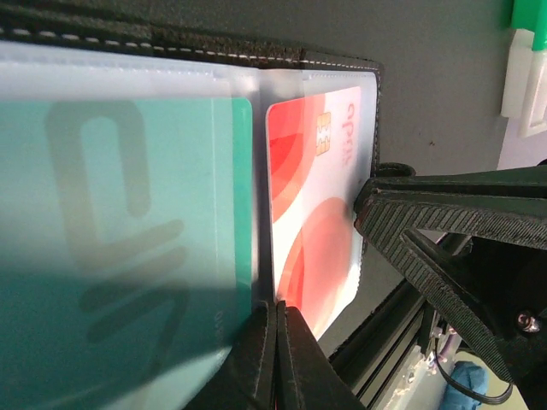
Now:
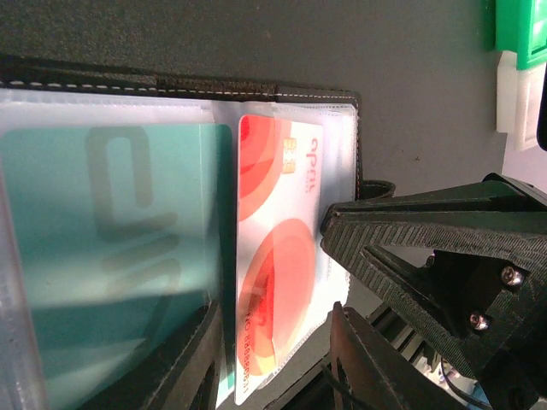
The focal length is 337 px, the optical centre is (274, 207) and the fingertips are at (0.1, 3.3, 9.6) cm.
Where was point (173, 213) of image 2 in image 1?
[180, 220]
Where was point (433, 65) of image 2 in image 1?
[454, 39]
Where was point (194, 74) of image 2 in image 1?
[202, 29]
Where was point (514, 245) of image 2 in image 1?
out of view
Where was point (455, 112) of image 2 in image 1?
[469, 93]
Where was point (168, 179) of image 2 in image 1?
[173, 175]
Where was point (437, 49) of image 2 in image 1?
[459, 22]
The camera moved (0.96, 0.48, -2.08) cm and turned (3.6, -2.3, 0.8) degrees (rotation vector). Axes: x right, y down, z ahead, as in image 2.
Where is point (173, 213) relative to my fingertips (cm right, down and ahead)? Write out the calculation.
Match in image 1: (180, 220)
Lens distortion: small
With the camera's turn undone = (180, 220) rotated by (-3.6, 2.3, -0.8) degrees = (194, 242)
Parallax in y = 242 - 213 = 29 px
Pixels from centre = 242 - 207 = 35 px
Depth = (focal length * move down - pixels from centre * move ahead) / parallax = (337 * 0.48 - 35 * (-2.08)) / 29 = (161.76 - (-72.8)) / 29 = 234.56 / 29 = 8.1 cm
Right of the camera = (x - centre x) * depth / focal length = (173 - 274) * 8.1 / 337 = -2.4 cm
Down from the camera = (y - centre y) * depth / focal length = (213 - 207) * 8.1 / 337 = 0.1 cm
From the fingertips = (right, down, depth) - fingertips = (-2.4, 0.1, 8.1) - (0.1, 3.3, 9.6) = (-2.5, -3.2, -1.5) cm
Is that point where the fingertips would close? no
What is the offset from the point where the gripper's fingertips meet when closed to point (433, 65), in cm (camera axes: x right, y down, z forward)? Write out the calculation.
Match in image 1: (454, 39)
Lens distortion: small
With the camera's turn undone = (454, 39) rotated by (-3.6, 2.3, -0.8) degrees = (464, 59)
Parallax in x = 464 - 433 = 31 px
Pixels from centre = 464 - 274 = 190 px
Depth = (focal length * move right - pixels from centre * move ahead) / parallax = (337 * 0.96 - 190 * (-2.08)) / 31 = (323.52 - (-395.2)) / 31 = 718.72 / 31 = 23.2 cm
Right of the camera ~ 11.1 cm
Down from the camera ~ -9.9 cm
From the fingertips = (right, down, depth) - fingertips = (11.1, -9.9, 23.2) - (0.1, 3.3, 9.6) = (11.0, -13.2, 13.6) cm
Is that point where the fingertips would close? no
